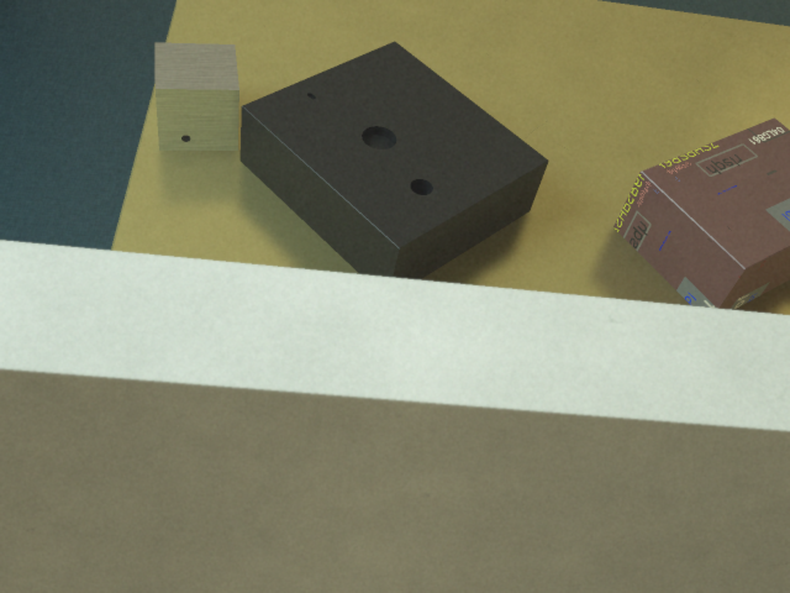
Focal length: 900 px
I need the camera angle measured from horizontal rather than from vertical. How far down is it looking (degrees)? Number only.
50

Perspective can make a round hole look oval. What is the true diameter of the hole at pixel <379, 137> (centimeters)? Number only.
2.9

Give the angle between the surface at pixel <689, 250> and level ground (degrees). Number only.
90

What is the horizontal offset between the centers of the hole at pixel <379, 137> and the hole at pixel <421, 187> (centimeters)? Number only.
6.4

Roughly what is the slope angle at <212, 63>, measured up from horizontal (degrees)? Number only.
0

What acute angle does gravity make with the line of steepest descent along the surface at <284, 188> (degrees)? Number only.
0

